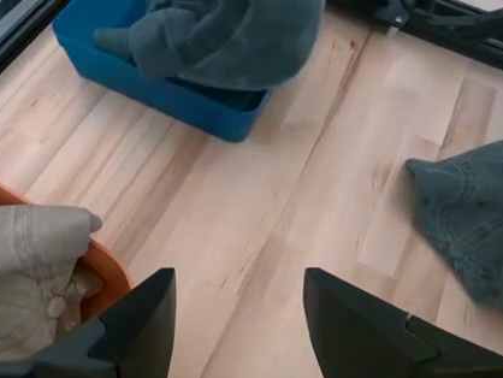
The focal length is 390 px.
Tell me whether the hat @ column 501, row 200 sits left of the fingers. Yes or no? no
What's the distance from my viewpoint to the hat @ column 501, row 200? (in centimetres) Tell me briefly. The distance between the lens and the hat @ column 501, row 200 is 41.3 cm.
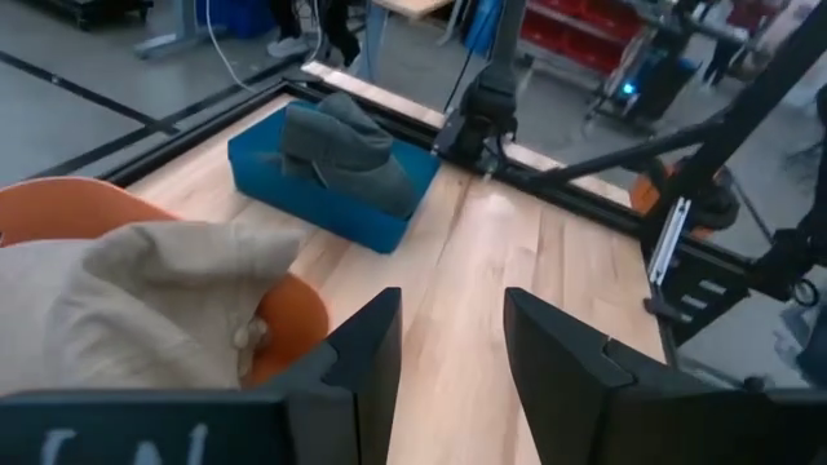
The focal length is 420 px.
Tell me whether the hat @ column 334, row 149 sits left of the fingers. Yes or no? yes
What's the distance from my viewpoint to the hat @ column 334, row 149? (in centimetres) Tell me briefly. The distance between the lens and the hat @ column 334, row 149 is 50.6 cm.
